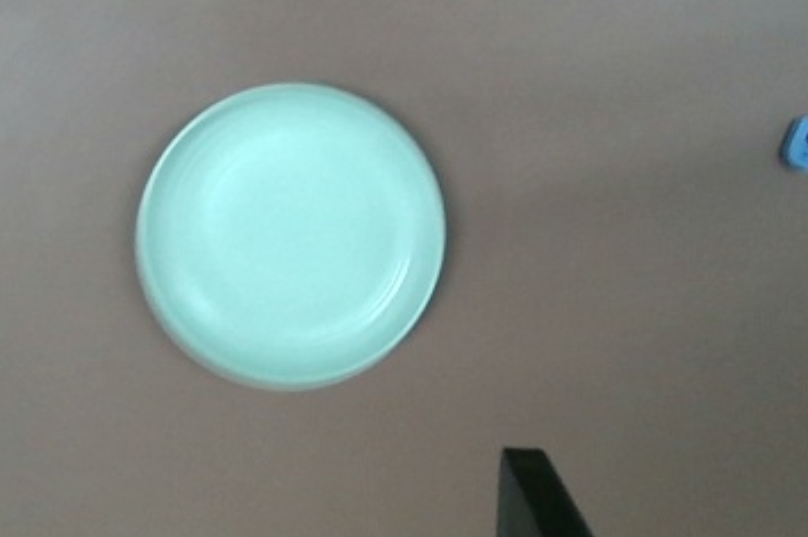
Input: How far away from the viewer does the plate located at (292, 217) sit?
Output: 60.1 centimetres
Input: Work out how far left or right the plate located at (292, 217) is from the claw.
Output: right by 0.7 centimetres
